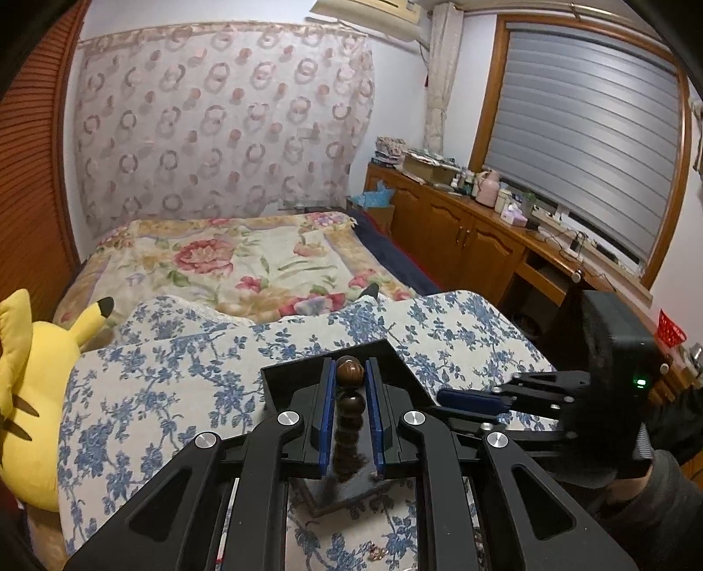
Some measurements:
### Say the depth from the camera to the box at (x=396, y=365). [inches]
10.2 inches

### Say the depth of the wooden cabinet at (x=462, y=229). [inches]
57.6 inches

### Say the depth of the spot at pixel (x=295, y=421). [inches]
2.9 inches

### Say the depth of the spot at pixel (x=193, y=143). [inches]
55.3 inches

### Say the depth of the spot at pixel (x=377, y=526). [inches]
6.6 inches

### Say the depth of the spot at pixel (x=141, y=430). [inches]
7.2 inches

